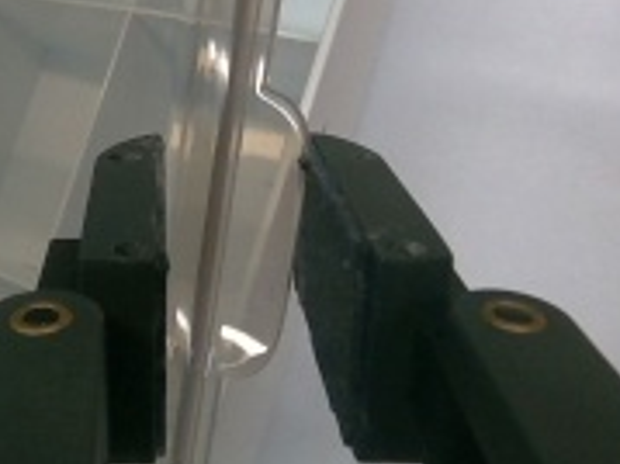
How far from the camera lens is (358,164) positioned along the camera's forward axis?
9.7 cm

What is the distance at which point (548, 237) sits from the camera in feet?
0.728

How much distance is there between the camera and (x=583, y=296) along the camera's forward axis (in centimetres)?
21.8

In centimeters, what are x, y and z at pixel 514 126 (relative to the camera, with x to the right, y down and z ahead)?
(5.7, -3.1, 22.8)

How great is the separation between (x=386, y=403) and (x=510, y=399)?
0.067ft

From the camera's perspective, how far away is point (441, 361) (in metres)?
0.076

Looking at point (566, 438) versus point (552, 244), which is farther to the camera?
point (552, 244)

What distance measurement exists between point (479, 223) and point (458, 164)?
0.018 meters

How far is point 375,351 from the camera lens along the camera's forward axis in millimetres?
81

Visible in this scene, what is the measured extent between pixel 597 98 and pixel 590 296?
5.5cm

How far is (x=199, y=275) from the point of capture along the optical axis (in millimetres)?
99

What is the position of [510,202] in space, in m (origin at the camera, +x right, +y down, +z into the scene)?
(0.055, -0.009, 0.225)

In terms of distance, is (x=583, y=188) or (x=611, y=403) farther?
(x=583, y=188)

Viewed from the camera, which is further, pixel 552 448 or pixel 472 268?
pixel 472 268

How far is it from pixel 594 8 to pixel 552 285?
3.18 inches

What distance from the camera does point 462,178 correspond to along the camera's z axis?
228 millimetres

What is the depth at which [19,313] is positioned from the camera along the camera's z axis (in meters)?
0.071

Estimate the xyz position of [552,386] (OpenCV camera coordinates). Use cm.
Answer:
(1.9, 1.2, 6.8)

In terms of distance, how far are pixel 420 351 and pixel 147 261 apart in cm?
2.9

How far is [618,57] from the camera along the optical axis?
0.225 metres

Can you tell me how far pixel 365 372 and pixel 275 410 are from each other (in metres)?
0.151
